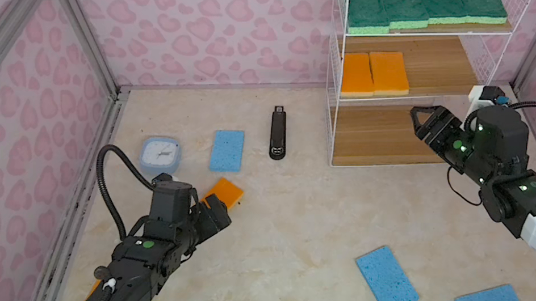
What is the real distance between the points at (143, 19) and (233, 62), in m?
0.259
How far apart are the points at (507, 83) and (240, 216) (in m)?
0.875
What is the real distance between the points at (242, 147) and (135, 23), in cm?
42.5
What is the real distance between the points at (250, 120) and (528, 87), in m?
0.812
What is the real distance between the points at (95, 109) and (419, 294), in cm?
95.9
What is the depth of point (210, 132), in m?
1.125
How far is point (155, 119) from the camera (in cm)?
116.5
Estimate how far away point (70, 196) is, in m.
1.063
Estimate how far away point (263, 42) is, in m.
1.145
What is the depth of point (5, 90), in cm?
83.5
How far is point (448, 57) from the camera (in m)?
0.933
